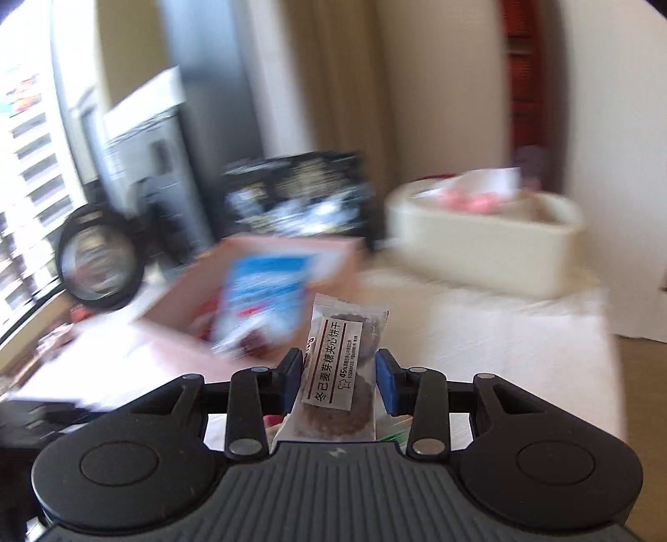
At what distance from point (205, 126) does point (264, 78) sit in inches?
10.94

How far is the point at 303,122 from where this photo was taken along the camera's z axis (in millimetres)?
448

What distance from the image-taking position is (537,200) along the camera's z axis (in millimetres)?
325

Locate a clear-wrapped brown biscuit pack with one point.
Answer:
(342, 371)

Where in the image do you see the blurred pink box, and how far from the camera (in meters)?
(249, 292), 0.317 meters

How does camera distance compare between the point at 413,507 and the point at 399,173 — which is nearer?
the point at 413,507

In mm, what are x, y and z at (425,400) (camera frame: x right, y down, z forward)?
(23, 31, 75)

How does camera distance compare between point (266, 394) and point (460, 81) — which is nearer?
point (266, 394)

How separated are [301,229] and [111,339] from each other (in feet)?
4.502

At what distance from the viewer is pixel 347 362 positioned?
5.09 inches

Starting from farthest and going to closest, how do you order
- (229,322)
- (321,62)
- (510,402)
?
1. (321,62)
2. (229,322)
3. (510,402)

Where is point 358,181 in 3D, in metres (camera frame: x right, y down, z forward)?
(0.027, -0.127, 0.379)

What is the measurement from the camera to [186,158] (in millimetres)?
730

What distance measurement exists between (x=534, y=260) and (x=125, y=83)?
1.496 meters

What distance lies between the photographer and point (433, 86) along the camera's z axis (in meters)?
0.613

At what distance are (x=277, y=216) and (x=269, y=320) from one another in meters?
0.212

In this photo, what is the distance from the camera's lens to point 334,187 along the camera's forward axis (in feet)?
1.302

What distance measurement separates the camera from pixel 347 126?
1.832 ft

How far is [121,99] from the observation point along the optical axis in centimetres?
89.9
